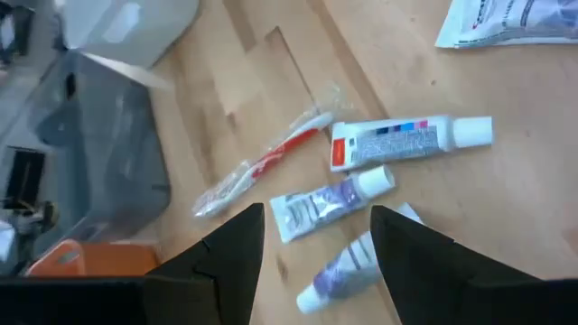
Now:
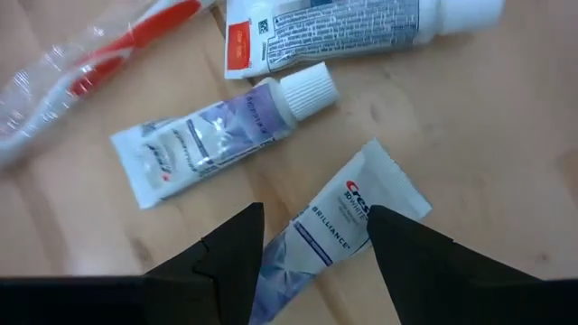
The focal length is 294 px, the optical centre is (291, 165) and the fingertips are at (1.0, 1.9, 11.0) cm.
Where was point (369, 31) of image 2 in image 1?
[410, 148]
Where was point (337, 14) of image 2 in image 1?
[391, 140]
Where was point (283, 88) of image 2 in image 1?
[359, 181]
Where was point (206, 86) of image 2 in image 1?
[320, 173]
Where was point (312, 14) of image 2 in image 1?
[377, 139]
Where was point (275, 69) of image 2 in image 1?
[358, 166]
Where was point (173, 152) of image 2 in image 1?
[302, 212]
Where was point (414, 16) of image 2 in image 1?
[434, 141]
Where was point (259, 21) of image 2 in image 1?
[350, 138]
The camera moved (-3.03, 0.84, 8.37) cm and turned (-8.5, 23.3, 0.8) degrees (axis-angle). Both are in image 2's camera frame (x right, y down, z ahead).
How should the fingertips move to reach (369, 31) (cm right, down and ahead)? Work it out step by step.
Same point in image 1: (410, 148)
Lens distortion: small
Corrected for the turn = (410, 148) rotated by (8.5, -23.3, -0.8) degrees = (285, 105)
Shift in x = 285 - 369 = -84 px
Pixels from centre = 285 - 291 = -6 px
Depth = (focal length × move right - pixels from centre × move ahead) / shift = (294 × (-3.03) - (-6) × 8.37) / (-84) = (-890.82 - (-50.22)) / (-84) = -840.6 / (-84) = 10.0 cm
Right of the camera = (x - centre x) × depth / focal length = (369 - 291) × 10.0 / 294 = 2.7 cm
Down from the camera = (y - centre y) × depth / focal length = (31 - 165) × 10.0 / 294 = -4.6 cm
From the fingertips = (right, down, depth) - fingertips = (2.7, -4.6, 10.0) - (1.0, 1.9, 11.0) = (1.7, -6.5, -1.0) cm
Would the fingertips close on that exact spot? no
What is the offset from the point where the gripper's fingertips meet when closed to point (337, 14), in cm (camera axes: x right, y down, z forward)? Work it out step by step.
Same point in image 1: (391, 140)
Lens distortion: small
Corrected for the turn = (391, 140) rotated by (8.5, -23.3, -0.8) degrees = (268, 96)
Shift in y = 96 - 14 = 82 px
Pixels from centre = 96 - 165 = -69 px
Depth = (focal length × move down - pixels from centre × move ahead) / shift = (294 × 0.84 - (-69) × 8.37) / 82 = (246.96 - (-577.53)) / 82 = 824.49 / 82 = 10.1 cm
Right of the camera = (x - centre x) × depth / focal length = (337 - 291) × 10.1 / 294 = 1.6 cm
Down from the camera = (y - centre y) × depth / focal length = (14 - 165) × 10.1 / 294 = -5.2 cm
From the fingertips = (right, down, depth) - fingertips = (1.6, -5.2, 10.1) - (1.0, 1.9, 11.0) = (0.6, -7.1, -0.9) cm
Would the fingertips close on that exact spot? no
